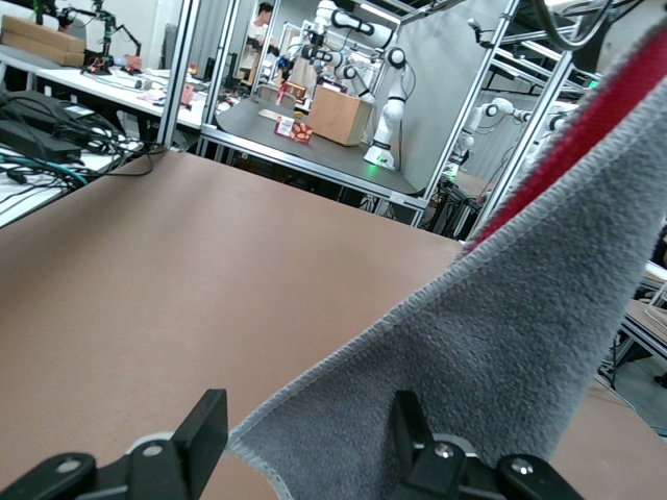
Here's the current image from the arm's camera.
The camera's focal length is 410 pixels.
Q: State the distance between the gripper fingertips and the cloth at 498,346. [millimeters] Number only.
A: 77
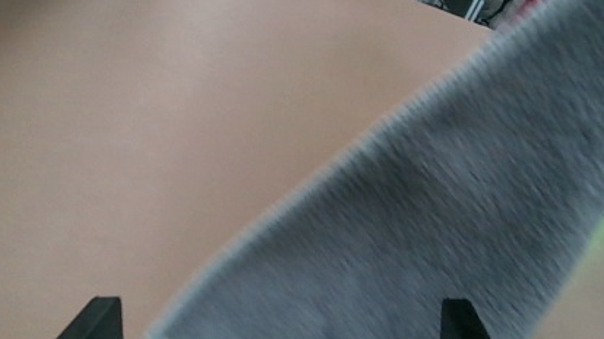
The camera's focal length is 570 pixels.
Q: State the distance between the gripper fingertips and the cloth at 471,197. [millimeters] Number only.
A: 63
